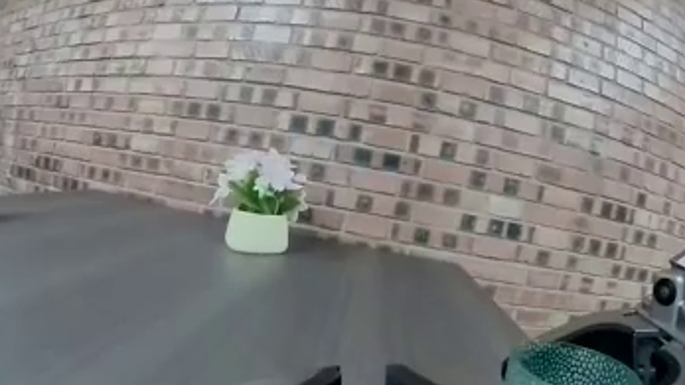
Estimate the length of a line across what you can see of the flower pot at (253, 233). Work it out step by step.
Real size ≈ 11.3 cm
Edge pixels: (228, 229), (287, 236)
Apparent size = sqrt((287 - 228)^2 + (236 - 229)^2) = 59 px
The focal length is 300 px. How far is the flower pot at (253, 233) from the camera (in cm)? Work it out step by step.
Distance = focal length * real size / apparent size = 300 * 11.3 / 59 = 57.5 cm
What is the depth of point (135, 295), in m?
0.295
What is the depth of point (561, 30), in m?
0.707
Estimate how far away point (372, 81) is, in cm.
74.3
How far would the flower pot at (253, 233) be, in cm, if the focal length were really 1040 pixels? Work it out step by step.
Distance = focal length * real size / apparent size = 1040 * 11.3 / 59 = 199.2 cm
